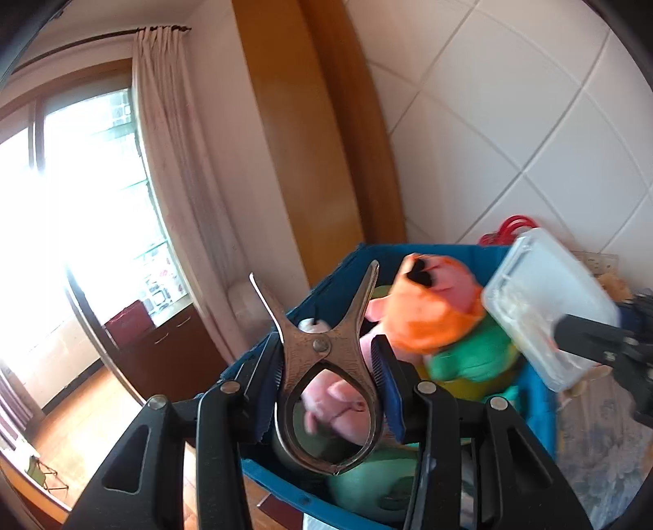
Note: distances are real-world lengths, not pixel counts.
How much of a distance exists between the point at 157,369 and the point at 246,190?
3.603 ft

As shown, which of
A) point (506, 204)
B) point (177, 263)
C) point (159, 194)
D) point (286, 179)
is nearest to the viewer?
point (506, 204)

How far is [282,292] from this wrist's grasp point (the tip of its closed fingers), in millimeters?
1337

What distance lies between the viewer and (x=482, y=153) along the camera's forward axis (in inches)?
23.41

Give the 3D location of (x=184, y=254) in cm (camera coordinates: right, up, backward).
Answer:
(-68.6, 10.3, -107.2)

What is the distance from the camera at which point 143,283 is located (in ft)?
3.835

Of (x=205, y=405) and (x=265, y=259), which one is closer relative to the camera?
(x=205, y=405)

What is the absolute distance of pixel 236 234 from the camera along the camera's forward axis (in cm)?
141.4

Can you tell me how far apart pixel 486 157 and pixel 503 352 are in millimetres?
658

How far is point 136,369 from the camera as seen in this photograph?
98.6 centimetres

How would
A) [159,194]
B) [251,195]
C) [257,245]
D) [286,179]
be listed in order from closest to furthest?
[286,179] → [159,194] → [251,195] → [257,245]

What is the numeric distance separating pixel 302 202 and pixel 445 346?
0.731 m

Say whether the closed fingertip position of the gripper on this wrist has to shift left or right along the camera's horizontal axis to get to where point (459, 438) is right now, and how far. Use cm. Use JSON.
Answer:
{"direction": "right", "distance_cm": 3.8}

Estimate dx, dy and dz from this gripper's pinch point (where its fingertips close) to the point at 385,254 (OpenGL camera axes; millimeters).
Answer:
(151, 90, -491)

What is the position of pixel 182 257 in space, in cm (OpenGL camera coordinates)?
(-70.2, 8.8, -108.3)

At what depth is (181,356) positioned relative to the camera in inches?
46.62

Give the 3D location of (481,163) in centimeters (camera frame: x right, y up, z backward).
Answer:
(48.2, 34.9, -61.3)

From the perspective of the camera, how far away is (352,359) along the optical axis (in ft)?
0.350

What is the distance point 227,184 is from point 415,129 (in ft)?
3.417

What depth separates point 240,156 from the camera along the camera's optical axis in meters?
1.131

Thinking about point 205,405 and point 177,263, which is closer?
point 205,405

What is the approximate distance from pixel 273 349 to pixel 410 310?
0.592 ft

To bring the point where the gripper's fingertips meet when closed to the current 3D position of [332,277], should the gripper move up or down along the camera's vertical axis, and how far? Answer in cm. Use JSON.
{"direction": "up", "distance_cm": 3.1}

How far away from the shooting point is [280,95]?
26.73 inches

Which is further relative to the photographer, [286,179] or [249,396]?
[286,179]

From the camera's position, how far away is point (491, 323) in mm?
236

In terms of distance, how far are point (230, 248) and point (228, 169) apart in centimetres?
45.4
